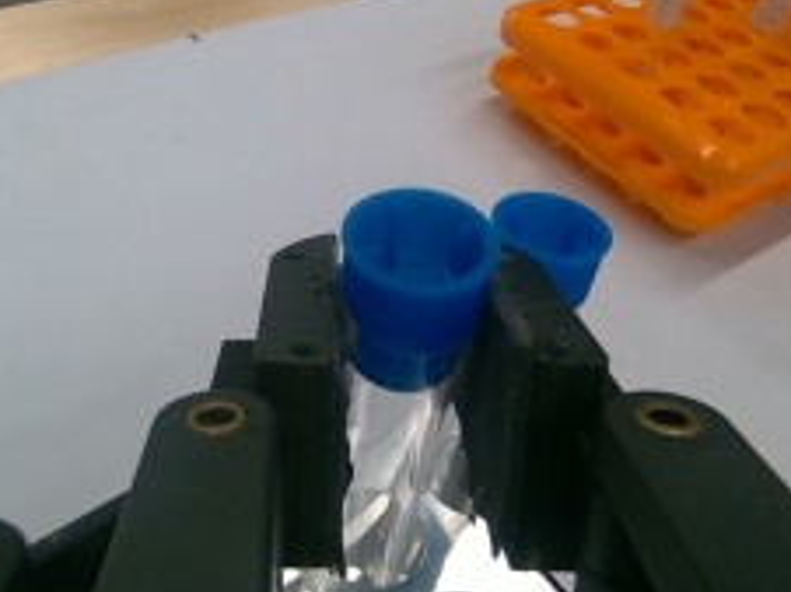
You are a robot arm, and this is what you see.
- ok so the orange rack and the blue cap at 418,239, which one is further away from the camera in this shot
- The orange rack
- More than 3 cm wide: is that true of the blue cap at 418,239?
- Nope
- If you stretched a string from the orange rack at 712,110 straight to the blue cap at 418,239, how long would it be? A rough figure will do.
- 24 cm
